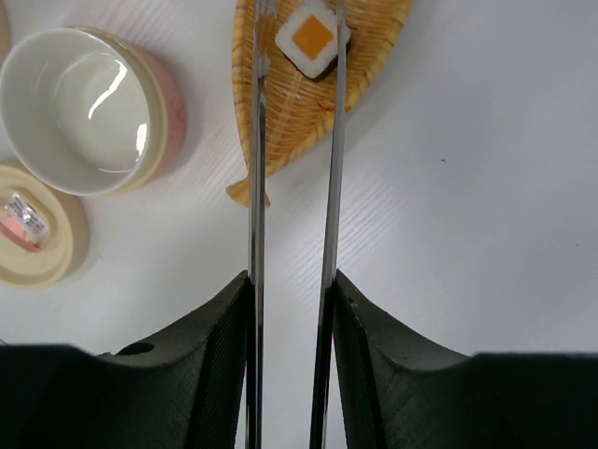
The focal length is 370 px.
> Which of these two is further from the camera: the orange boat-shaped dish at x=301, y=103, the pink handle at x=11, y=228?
pink handle
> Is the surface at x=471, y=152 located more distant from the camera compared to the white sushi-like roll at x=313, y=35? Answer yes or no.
Yes.
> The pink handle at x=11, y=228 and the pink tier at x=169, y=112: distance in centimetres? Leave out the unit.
18.7
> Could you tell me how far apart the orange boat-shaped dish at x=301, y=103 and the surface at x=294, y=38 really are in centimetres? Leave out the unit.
4.4
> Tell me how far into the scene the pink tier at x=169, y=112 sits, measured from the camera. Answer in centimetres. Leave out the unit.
25.9
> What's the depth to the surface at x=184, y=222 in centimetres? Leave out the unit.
32.0
